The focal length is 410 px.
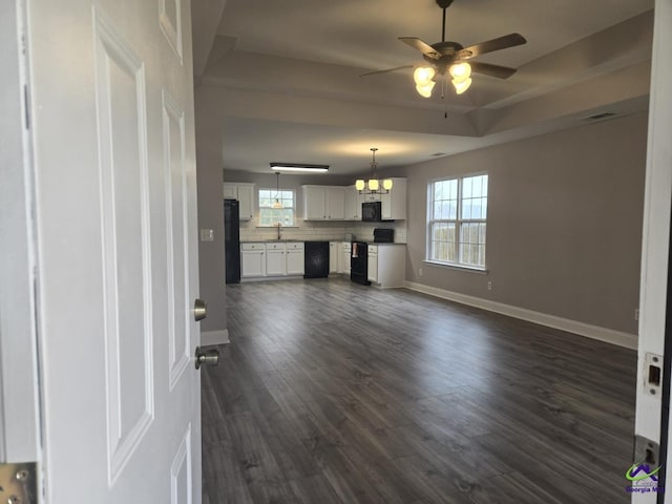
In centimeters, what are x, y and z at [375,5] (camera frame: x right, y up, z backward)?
(30, 187, -309)

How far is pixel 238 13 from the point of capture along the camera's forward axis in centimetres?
322

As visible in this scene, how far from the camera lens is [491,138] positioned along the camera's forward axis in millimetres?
5523

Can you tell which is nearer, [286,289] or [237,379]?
[237,379]

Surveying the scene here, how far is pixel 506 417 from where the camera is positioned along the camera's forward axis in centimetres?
277

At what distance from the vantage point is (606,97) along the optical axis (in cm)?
393

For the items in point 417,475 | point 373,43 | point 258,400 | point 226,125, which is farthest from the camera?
point 226,125

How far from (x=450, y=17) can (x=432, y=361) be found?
3.01m

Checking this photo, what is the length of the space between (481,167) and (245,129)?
3.65m

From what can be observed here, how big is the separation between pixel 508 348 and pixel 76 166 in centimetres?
455

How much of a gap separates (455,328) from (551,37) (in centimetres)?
327

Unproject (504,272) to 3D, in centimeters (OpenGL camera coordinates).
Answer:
(247, -30, -596)

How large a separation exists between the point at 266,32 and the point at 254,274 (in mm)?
6141

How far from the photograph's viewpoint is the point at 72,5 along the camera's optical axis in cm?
40

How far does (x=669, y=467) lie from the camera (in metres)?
0.65

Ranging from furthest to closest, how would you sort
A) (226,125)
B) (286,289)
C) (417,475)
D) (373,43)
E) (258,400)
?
1. (286,289)
2. (226,125)
3. (373,43)
4. (258,400)
5. (417,475)

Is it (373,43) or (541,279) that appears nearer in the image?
(373,43)

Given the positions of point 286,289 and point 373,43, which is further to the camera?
point 286,289

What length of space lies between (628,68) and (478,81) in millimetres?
1414

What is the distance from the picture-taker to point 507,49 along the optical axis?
152 inches

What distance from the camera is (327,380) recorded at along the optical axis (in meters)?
3.42

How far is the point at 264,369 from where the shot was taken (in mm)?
3666

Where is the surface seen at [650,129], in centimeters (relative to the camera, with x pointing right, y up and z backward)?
(55, 21, -71)
